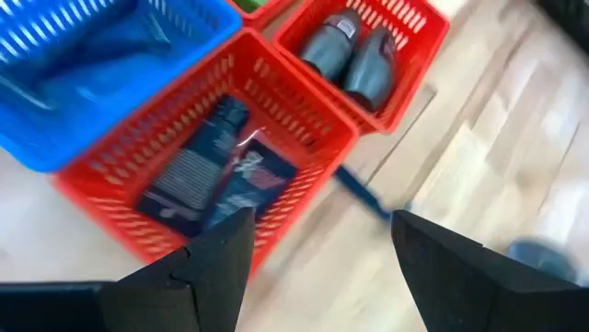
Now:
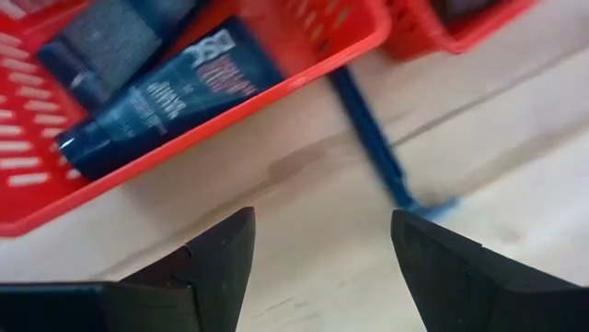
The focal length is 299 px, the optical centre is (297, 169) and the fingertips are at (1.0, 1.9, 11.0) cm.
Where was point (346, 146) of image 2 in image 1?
[342, 194]
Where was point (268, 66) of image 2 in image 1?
[285, 164]
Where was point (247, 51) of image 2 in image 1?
[270, 159]
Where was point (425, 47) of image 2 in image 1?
[369, 130]
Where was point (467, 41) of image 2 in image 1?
[392, 125]
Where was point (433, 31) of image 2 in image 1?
[376, 125]
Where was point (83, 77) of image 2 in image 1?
[174, 209]
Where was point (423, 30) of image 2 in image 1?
[370, 125]
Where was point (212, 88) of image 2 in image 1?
[261, 188]
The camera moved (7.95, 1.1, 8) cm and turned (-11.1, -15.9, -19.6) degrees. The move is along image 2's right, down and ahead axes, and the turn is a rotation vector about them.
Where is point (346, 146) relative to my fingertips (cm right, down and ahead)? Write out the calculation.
Match in image 1: (342, 194)
Lens distortion: small
With the camera's turn undone = (342, 194) rotated by (11.1, 15.9, 19.6) degrees = (429, 166)
Shift in x = 429 − 346 = 83 px
Pixels from centre = 429 − 297 = 132 px
Depth = (focal length × move right − pixels from centre × move ahead) ÷ shift = (299 × 7.95 − 132 × 8) ÷ 83 = (2377.05 − 1056) ÷ 83 = 1321.05 ÷ 83 = 15.9 cm
Right of the camera = (x − centre x) × depth ÷ focal length = (346 − 297) × 15.9 ÷ 299 = 2.6 cm
Down from the camera = (y − centre y) × depth ÷ focal length = (146 − 169) × 15.9 ÷ 299 = -1.2 cm
Offset = (right, down, depth) − fingertips = (2.6, -1.2, 15.9) − (1.0, 1.9, 11.0) = (1.6, -3.1, 4.9) cm
Between the fingers? no
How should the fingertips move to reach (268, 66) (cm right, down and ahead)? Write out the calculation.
Match in image 1: (285, 164)
Lens distortion: small
With the camera's turn undone = (285, 164) rotated by (11.1, 15.9, 19.6) degrees = (381, 116)
Shift in x = 381 − 268 = 113 px
Pixels from centre = 381 − 297 = 84 px
Depth = (focal length × move right − pixels from centre × move ahead) ÷ shift = (299 × 7.95 − 84 × 8) ÷ 113 = (2377.05 − 672) ÷ 113 = 1705.05 ÷ 113 = 15.1 cm
Right of the camera = (x − centre x) × depth ÷ focal length = (268 − 297) × 15.1 ÷ 299 = -1.5 cm
Down from the camera = (y − centre y) × depth ÷ focal length = (66 − 169) × 15.1 ÷ 299 = -5.2 cm
Offset = (right, down, depth) − fingertips = (-1.5, -5.2, 15.1) − (1.0, 1.9, 11.0) = (-2.5, -7.1, 4.1) cm
Between the fingers? no
